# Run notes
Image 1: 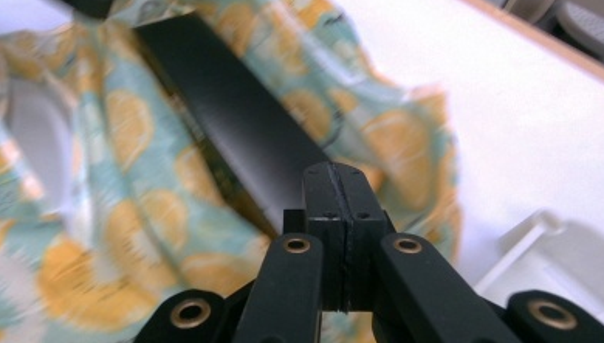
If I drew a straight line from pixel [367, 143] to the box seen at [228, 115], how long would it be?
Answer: 0.078 metres
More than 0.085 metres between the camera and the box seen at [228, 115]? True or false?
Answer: true
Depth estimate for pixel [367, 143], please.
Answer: 0.187 metres
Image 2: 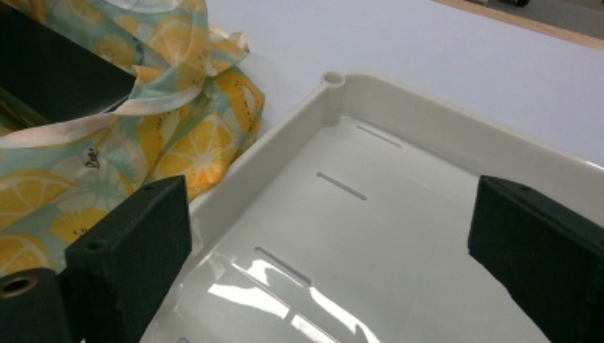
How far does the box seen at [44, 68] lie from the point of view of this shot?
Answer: 0.181 metres
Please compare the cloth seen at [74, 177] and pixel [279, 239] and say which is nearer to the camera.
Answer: the cloth seen at [74, 177]
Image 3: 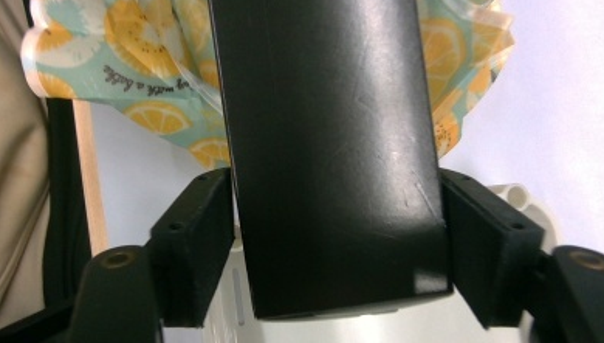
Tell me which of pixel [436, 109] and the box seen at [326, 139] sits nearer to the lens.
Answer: the box seen at [326, 139]
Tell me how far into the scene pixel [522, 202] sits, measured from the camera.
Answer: 0.191 metres
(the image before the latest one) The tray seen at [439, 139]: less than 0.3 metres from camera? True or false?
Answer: true
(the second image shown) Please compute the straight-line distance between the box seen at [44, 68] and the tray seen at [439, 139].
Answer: 0.234 metres
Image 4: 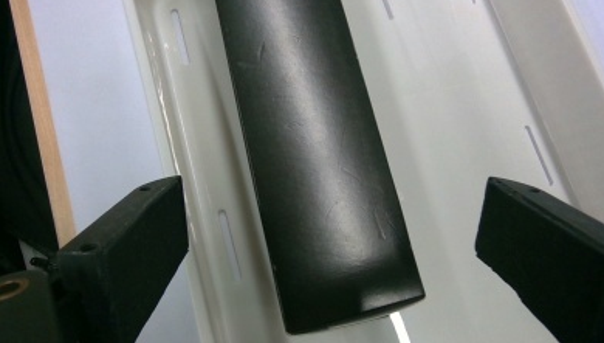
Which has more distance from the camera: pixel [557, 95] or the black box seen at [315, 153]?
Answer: pixel [557, 95]
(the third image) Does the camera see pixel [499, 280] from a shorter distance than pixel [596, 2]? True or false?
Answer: true
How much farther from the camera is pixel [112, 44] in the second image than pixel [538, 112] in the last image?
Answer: 0.040 metres
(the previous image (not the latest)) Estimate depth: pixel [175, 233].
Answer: 0.069 metres
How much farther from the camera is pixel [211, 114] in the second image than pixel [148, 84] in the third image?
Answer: 0.028 metres
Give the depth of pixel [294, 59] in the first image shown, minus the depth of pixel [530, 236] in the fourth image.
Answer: 0.146 metres
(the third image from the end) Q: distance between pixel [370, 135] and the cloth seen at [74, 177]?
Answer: 0.173 metres
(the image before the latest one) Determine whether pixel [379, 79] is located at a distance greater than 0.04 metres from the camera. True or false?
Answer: true
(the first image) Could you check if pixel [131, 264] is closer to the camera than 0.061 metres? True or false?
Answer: false
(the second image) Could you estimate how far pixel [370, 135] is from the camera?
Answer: 0.233 metres
